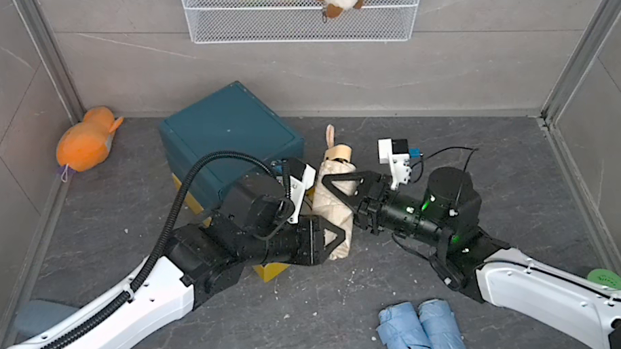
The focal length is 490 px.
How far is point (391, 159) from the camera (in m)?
0.757
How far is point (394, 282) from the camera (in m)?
0.952
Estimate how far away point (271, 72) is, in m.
1.171
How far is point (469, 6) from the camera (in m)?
1.045
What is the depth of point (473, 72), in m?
1.185
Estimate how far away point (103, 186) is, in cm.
110.3
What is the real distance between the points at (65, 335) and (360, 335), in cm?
56.7
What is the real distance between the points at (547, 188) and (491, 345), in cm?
40.6
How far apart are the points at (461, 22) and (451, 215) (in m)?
0.580
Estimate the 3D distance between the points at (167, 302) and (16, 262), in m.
0.678
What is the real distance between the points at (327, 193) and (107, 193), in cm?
57.3
